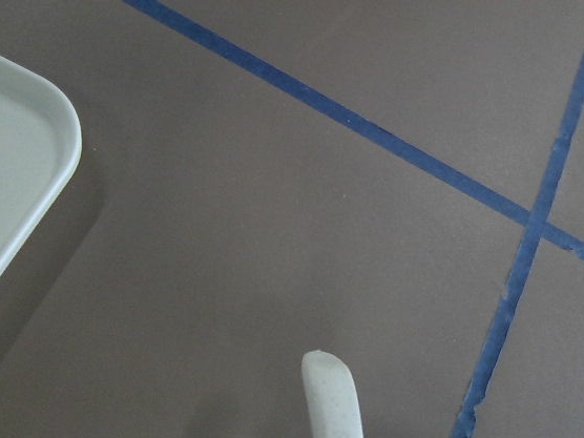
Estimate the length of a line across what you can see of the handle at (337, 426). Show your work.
Physical span ≈ 1.6 cm
Edge pixels: (311, 431), (362, 423)
Span in the image = √((362 - 311)² + (431 - 423)²) = 52 px
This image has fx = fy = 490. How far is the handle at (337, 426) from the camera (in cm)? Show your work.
Depth = focal length · physical span / span in the image = 490 · 1.6 / 52 = 15.1 cm
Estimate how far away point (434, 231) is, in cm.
24.9
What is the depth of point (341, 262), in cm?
23.4
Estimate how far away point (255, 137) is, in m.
0.24
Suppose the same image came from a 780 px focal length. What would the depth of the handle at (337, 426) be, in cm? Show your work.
Depth = focal length · physical span / span in the image = 780 · 1.6 / 52 = 24.0 cm
